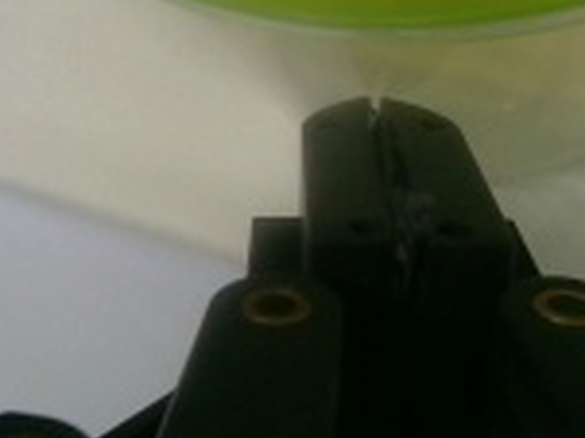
I want the depth gap: how far behind the point at (497, 362) is the point at (238, 125)? Answer in a sentence. That's about 3.1 inches.
Compute the depth of the point at (129, 374) in camera coordinates. Answer in a sentence. It's roughly 6.0 inches from the lens.
From where this photo was taken, how far away is the point at (459, 83)? Tell me briefly. 5.6 inches from the camera.
Find the distance between the point at (486, 436) and the camera. Tell me briefly. Looks like 3.2 inches.
Estimate how far the point at (238, 125) lies from the point at (486, 436) in the physical scene. Answer in a sentence. That's roughly 3.4 inches.
